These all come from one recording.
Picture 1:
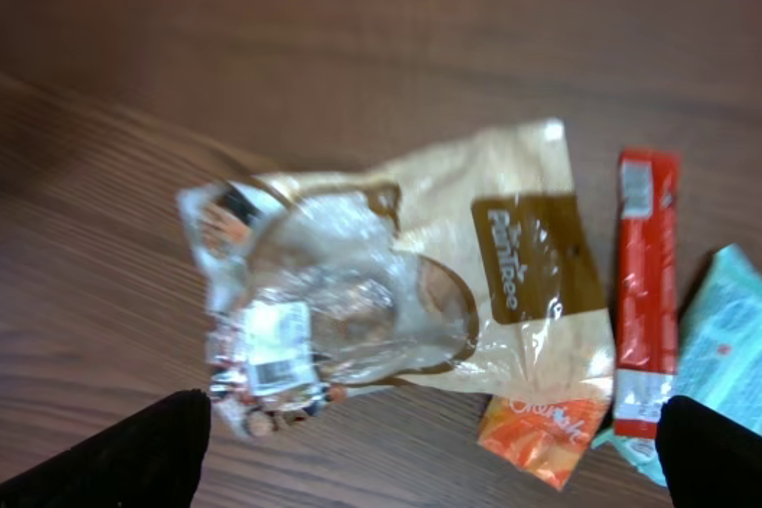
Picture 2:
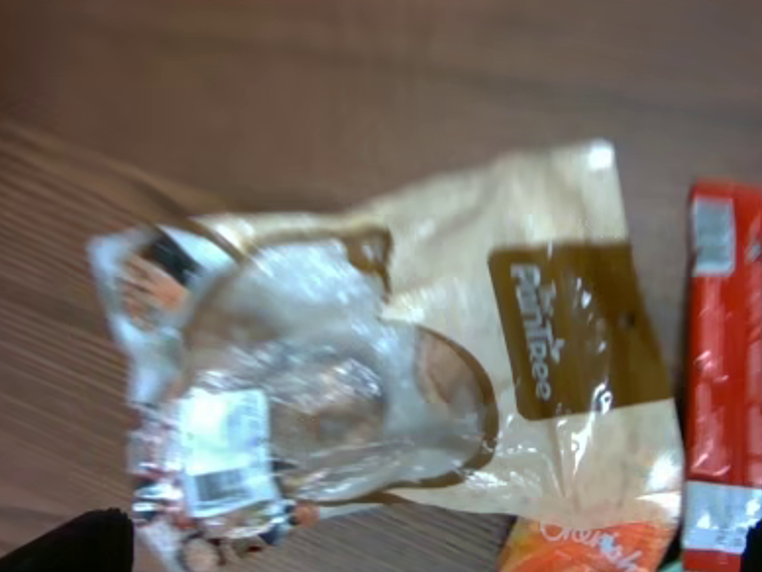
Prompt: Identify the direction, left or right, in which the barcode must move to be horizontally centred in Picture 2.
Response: Left

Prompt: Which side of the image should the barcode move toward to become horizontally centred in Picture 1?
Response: Left

